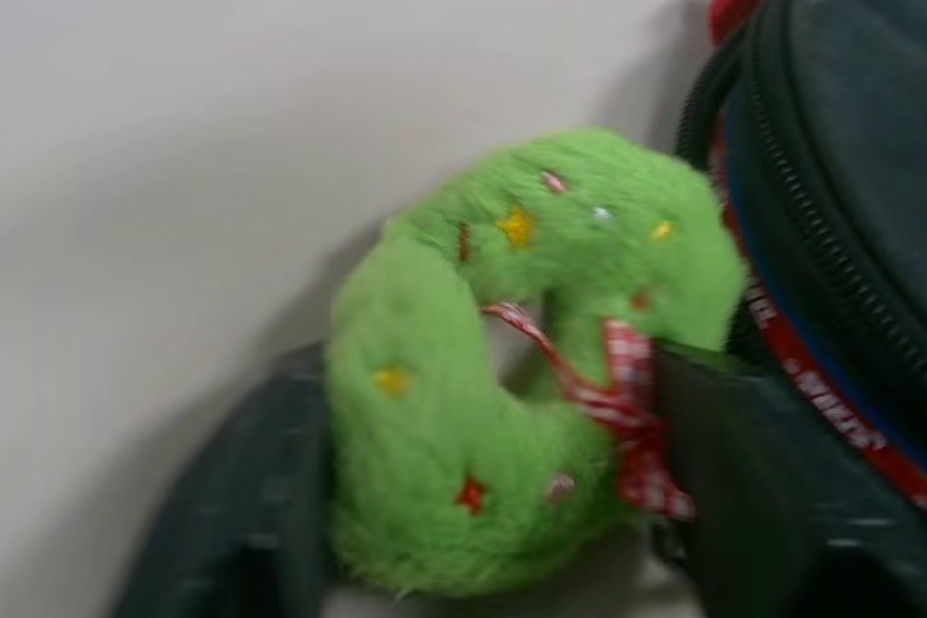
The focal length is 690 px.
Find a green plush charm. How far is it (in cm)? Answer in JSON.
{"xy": [473, 485], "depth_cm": 8.3}
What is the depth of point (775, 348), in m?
0.108
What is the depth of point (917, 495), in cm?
9.2
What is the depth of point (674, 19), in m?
0.169
